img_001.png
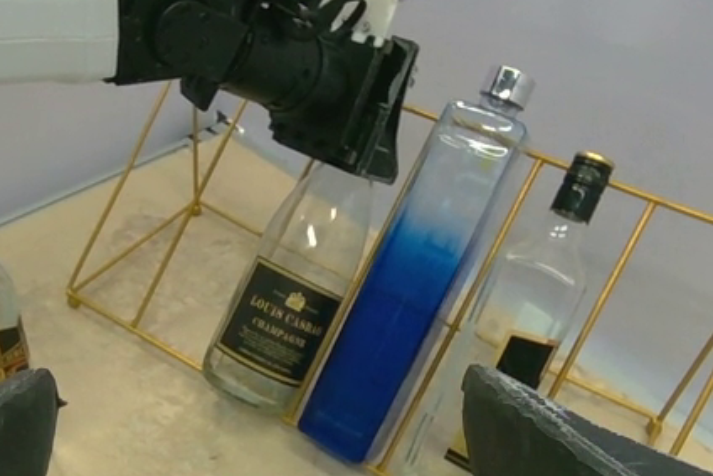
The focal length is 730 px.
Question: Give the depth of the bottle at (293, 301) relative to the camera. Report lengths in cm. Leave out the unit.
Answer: 55.9

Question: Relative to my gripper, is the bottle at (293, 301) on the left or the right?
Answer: right

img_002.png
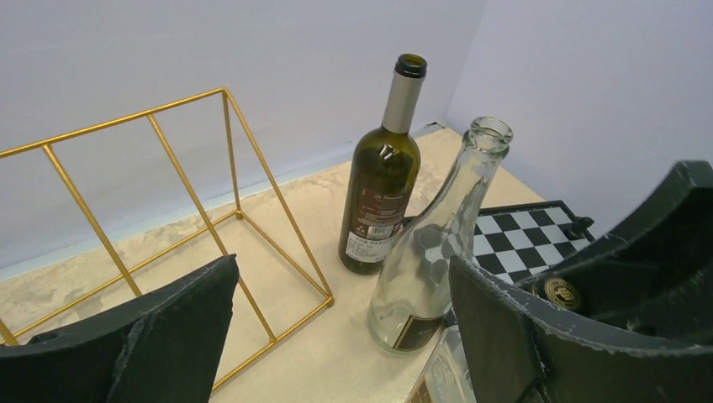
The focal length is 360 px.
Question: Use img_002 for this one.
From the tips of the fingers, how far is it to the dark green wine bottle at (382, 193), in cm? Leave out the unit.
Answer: 24.1

